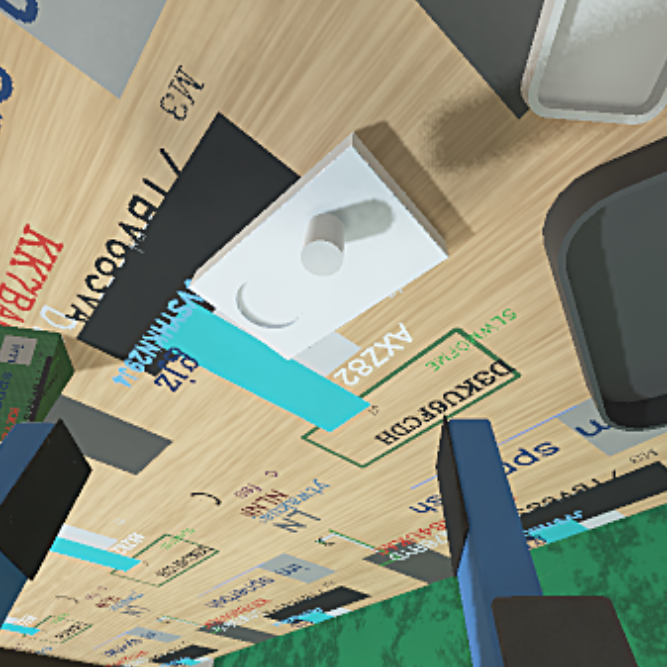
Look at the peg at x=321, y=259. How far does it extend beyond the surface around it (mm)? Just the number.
23
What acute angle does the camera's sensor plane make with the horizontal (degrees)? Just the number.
43
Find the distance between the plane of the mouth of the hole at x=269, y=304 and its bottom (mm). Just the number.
3
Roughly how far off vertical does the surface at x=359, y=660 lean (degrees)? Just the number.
0
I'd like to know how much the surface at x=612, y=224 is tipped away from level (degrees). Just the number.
0
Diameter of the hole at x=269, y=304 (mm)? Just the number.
35
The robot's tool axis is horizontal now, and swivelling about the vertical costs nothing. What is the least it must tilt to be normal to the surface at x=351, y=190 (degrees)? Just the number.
90
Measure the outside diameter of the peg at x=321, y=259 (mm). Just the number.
18
